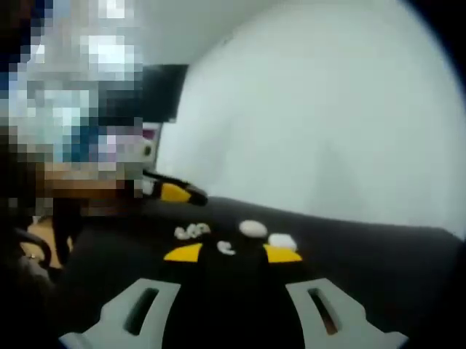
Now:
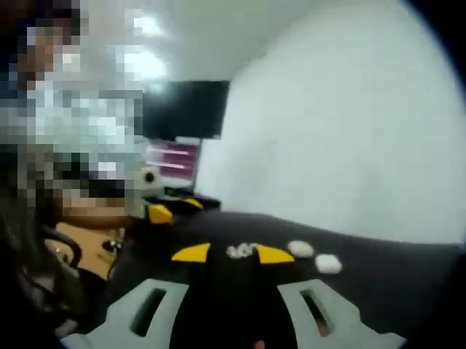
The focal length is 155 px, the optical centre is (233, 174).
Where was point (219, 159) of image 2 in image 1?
[179, 144]
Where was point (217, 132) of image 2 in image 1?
[173, 116]
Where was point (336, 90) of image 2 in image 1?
[297, 75]
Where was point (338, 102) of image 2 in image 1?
[299, 86]
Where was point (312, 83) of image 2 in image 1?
[274, 68]
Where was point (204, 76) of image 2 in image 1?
[168, 61]
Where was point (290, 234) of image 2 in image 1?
[246, 215]
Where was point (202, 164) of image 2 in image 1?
[161, 150]
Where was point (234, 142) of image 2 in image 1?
[193, 126]
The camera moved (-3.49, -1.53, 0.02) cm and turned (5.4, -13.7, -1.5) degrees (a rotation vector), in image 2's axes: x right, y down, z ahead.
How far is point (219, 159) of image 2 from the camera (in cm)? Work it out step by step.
Same point in image 1: (179, 144)
Lens distortion: small
Without the rotation = (179, 144) rotated by (-5.4, 13.7, 1.5) degrees = (219, 159)
Disparity in x = 219 - 219 = 0 px, too small to triangulate
Depth by eye ≈ 168.2 cm
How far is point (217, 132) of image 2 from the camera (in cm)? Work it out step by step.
Same point in image 1: (173, 116)
Lens distortion: too large to triangulate
Depth by eye ≈ 76.7 cm
